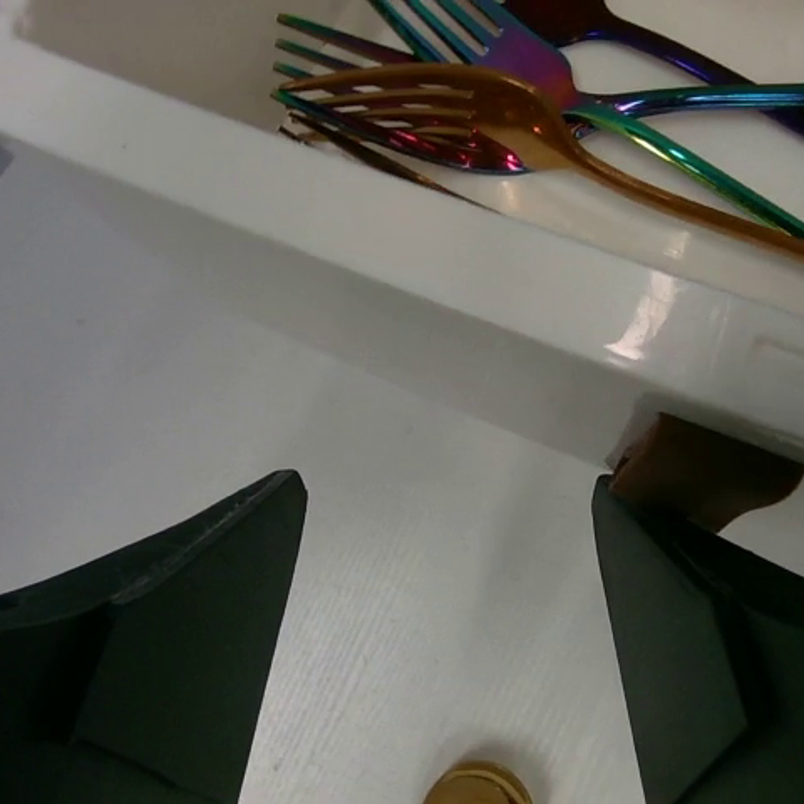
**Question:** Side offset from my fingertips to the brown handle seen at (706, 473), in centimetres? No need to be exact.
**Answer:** right by 4 cm

